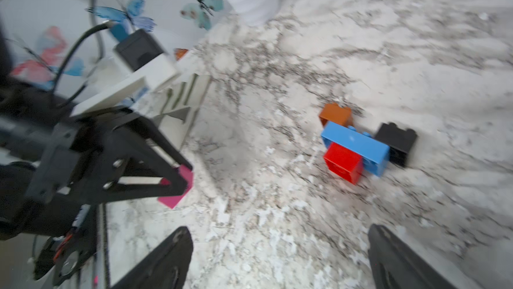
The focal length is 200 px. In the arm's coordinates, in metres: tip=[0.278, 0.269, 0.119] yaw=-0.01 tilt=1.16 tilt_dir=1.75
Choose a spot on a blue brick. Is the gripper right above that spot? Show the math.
Blue brick: at (356, 146)
Where the gripper would land: (325, 262)
Gap right in the image ≈ 0.049 m
Gap up in the image ≈ 0.083 m
Image right, in the arm's axes = (cos(yaw), sin(yaw)) = (cos(-0.01), sin(-0.01)) = (1.000, -0.010)
Image up, in the arm's axes = (-sin(yaw), cos(yaw)) = (0.010, 1.000)
Move = gap right × image right + gap up × image up = 0.049 × (1.000, -0.010) + 0.083 × (0.010, 1.000) = (0.050, 0.083) m
Target = tip + move = (0.278, 0.269) + (0.050, 0.083) = (0.328, 0.352) m
Distance to move = √(0.050² + 0.083²) = 0.097 m
Lined up (within 0.02 m)? 0.097 ≥ 0.02, so no
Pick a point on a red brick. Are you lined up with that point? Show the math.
Red brick: at (344, 162)
Where the gripper would land: (325, 262)
Gap right in the image ≈ 0.036 m
Gap up in the image ≈ 0.070 m
Image right, in the arm's axes = (cos(yaw), sin(yaw)) = (cos(-0.01), sin(-0.01)) = (1.000, -0.010)
Image up, in the arm's axes = (-sin(yaw), cos(yaw)) = (0.010, 1.000)
Move = gap right × image right + gap up × image up = 0.036 × (1.000, -0.010) + 0.070 × (0.010, 1.000) = (0.037, 0.070) m
Target = tip + move = (0.278, 0.269) + (0.037, 0.070) = (0.315, 0.339) m
Distance to move = √(0.037² + 0.070²) = 0.079 m
Lined up (within 0.02 m)? 0.079 ≥ 0.02, so no
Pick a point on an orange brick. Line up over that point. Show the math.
Orange brick: at (335, 114)
Where the gripper would land: (325, 262)
Gap right in the image ≈ 0.038 m
Gap up in the image ≈ 0.125 m
Image right, in the arm's axes = (cos(yaw), sin(yaw)) = (cos(-0.01), sin(-0.01)) = (1.000, -0.010)
Image up, in the arm's axes = (-sin(yaw), cos(yaw)) = (0.010, 1.000)
Move = gap right × image right + gap up × image up = 0.038 × (1.000, -0.010) + 0.125 × (0.010, 1.000) = (0.039, 0.125) m
Target = tip + move = (0.278, 0.269) + (0.039, 0.125) = (0.317, 0.394) m
Distance to move = √(0.039² + 0.125²) = 0.131 m
Already lined up (within 0.02 m)? 0.131 ≥ 0.02, so no
